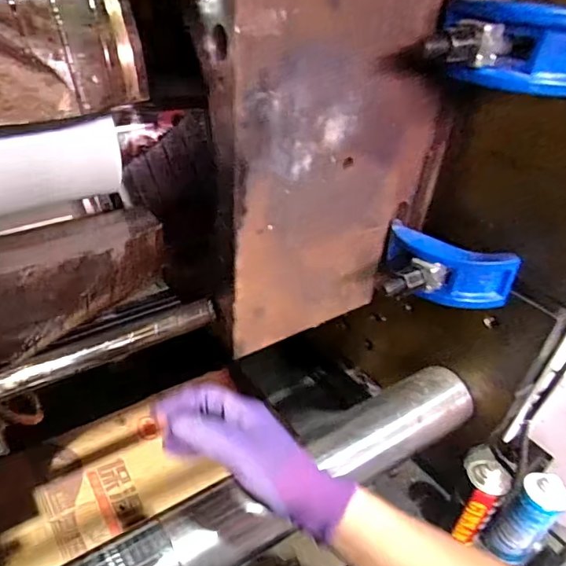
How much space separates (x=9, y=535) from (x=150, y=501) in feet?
1.05

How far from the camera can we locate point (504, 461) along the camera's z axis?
891 mm

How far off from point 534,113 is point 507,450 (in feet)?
1.93

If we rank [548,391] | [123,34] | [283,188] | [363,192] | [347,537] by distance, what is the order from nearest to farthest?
[347,537], [123,34], [283,188], [363,192], [548,391]

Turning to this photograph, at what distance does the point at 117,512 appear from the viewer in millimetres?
1102

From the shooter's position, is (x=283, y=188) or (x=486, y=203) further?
(x=486, y=203)

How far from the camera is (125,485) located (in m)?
1.14

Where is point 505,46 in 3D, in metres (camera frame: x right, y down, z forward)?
(0.231, -0.242, 0.549)

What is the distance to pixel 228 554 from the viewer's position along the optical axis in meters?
0.56

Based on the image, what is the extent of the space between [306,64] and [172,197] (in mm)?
486

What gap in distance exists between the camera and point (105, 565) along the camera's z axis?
51.8 cm

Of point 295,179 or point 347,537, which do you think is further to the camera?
point 295,179

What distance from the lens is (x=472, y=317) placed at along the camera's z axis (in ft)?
2.53

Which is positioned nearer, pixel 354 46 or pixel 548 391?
pixel 354 46

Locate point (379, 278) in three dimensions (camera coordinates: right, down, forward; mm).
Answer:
(153, -2, 788)

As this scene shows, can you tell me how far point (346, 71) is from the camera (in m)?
0.55

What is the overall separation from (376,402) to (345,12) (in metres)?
0.53

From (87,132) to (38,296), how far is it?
20.9cm

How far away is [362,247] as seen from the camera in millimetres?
730

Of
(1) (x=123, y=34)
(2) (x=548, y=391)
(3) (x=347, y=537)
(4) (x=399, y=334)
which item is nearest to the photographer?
(3) (x=347, y=537)

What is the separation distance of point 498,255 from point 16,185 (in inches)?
25.03

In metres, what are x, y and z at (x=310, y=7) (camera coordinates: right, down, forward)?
(0.025, -0.256, 0.491)

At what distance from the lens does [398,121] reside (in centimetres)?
64.3
